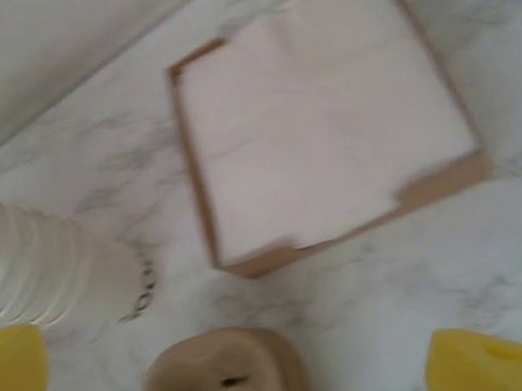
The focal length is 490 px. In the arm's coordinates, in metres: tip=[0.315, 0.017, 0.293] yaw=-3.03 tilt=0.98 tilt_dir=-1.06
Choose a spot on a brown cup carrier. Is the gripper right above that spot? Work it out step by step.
Brown cup carrier: pixel (229, 390)
Spot straight below the gripper: (459, 370)
Gap right in the image ≈ -0.147 m
Gap up in the image ≈ -0.012 m
Image right, in the arm's axes = (cos(yaw), sin(yaw)) = (cos(-3.03), sin(-3.03)) = (-0.994, -0.111)
Image up, in the arm's axes = (-sin(yaw), cos(yaw)) = (0.111, -0.994)
Move = gap right × image right + gap up × image up = -0.147 × (-0.994, -0.111) + (-0.012) × (0.111, -0.994) = (0.145, 0.028) m
Target = tip + move = (0.315, 0.017) + (0.145, 0.028) = (0.460, 0.045) m
Distance to move = √(0.145² + 0.028²) = 0.148 m
Lined up (within 0.02 m)? 0.148 ≥ 0.02, so no
